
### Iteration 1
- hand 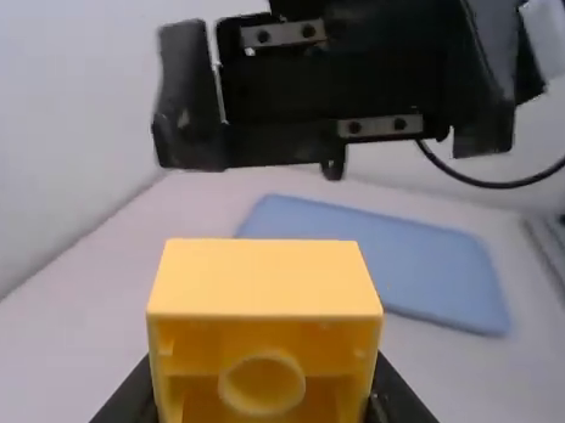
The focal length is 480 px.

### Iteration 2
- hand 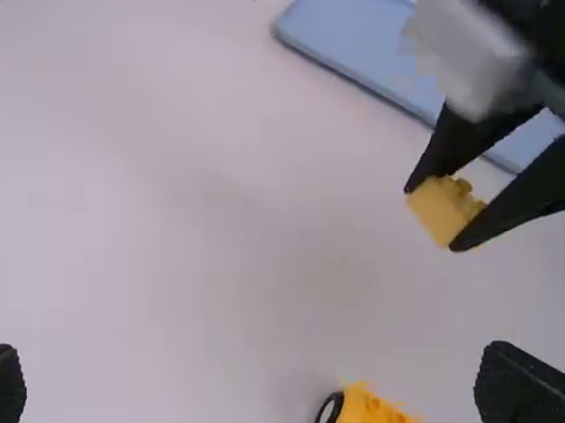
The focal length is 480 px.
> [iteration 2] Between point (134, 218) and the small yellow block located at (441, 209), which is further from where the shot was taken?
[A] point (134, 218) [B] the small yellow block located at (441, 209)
A
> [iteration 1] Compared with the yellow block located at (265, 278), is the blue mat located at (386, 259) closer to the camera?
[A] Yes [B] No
B
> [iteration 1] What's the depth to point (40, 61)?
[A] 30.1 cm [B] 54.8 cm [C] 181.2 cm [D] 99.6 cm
B
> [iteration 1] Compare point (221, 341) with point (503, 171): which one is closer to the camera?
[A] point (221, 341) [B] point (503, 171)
A
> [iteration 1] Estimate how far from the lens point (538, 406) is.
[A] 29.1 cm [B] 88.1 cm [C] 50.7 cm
C
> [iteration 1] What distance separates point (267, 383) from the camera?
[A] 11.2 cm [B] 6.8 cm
B
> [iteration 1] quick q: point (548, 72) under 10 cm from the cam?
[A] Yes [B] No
B
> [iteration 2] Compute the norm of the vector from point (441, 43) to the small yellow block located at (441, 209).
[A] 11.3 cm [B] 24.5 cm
A
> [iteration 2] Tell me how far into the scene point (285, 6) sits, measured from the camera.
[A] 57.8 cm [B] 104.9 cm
A
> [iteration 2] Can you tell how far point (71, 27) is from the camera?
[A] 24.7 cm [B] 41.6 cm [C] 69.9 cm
B
